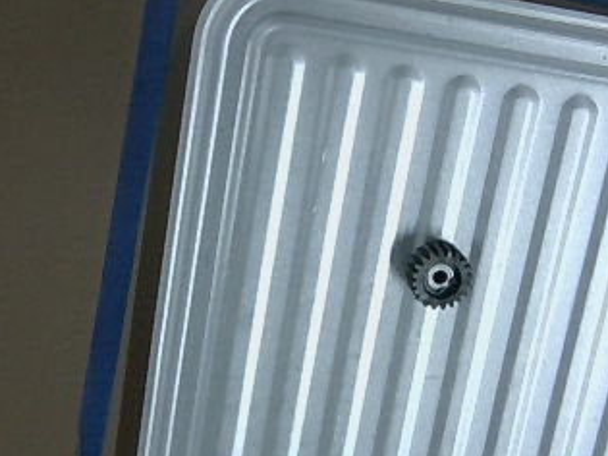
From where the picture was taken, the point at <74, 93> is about 30 cm away.
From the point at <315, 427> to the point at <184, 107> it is 12 cm.
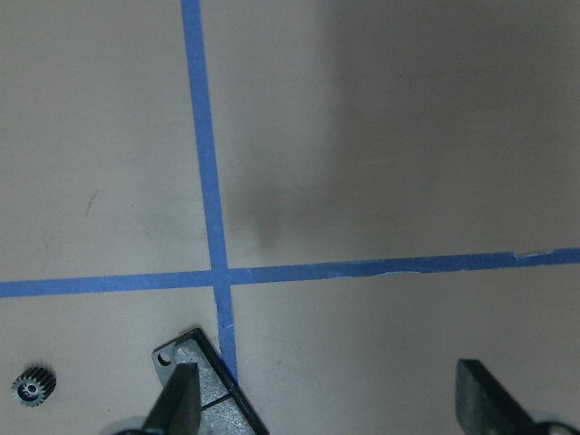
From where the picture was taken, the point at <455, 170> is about 24 cm away.
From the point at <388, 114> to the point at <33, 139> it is 20 cm.
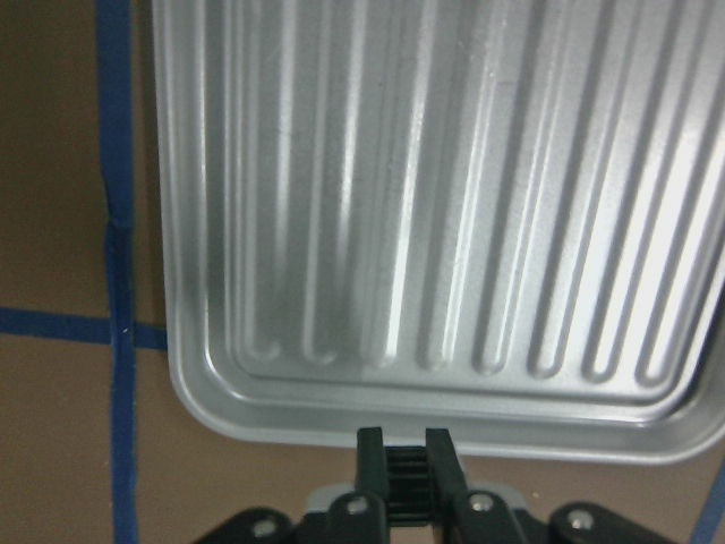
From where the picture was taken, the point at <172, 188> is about 16 cm away.
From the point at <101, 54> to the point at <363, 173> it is 8 cm.
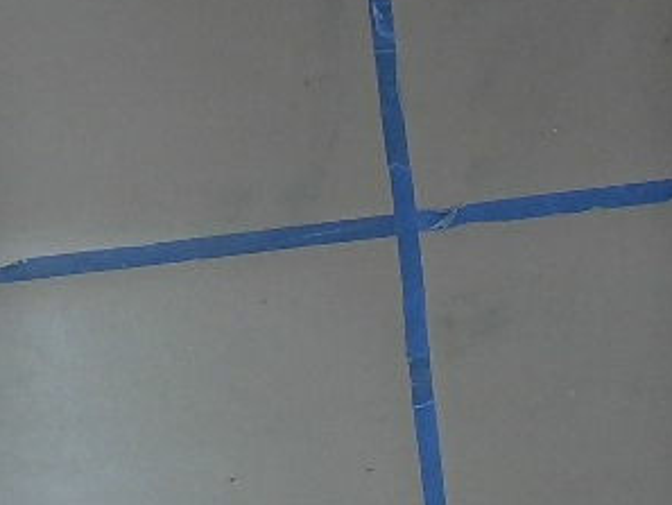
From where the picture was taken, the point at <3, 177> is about 48 cm away.
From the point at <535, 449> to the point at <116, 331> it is 20 cm.
